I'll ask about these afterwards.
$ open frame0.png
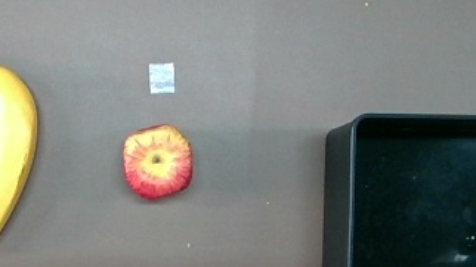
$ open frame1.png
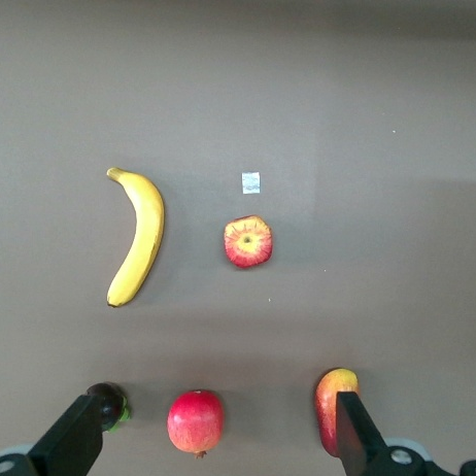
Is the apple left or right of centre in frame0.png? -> left
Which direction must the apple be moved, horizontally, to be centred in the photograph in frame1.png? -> left
